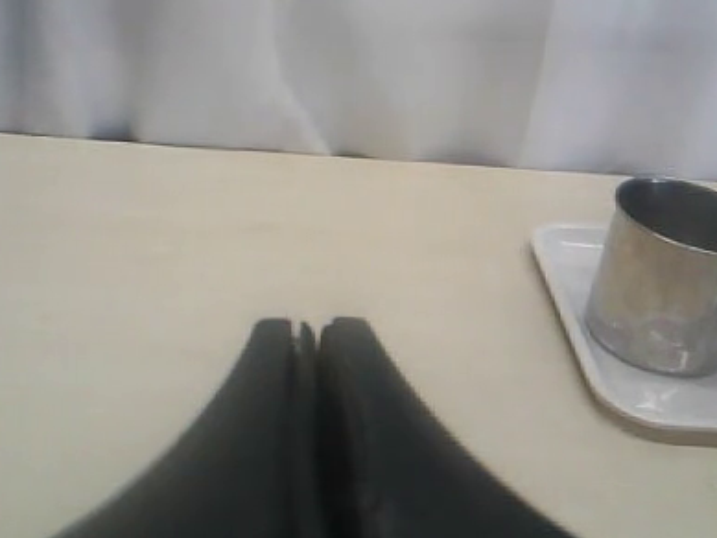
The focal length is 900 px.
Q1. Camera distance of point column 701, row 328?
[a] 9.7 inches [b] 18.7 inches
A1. b

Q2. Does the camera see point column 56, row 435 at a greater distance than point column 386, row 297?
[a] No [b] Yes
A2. a

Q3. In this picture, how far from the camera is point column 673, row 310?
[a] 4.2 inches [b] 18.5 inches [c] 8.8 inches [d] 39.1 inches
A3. b

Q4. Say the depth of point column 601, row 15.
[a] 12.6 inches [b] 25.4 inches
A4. b

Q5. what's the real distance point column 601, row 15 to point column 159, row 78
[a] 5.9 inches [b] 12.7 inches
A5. b

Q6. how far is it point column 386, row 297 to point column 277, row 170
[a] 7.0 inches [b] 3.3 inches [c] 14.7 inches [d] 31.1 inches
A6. a

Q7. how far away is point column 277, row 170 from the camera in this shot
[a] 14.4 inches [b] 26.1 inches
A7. b

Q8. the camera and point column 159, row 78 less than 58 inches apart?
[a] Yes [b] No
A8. a

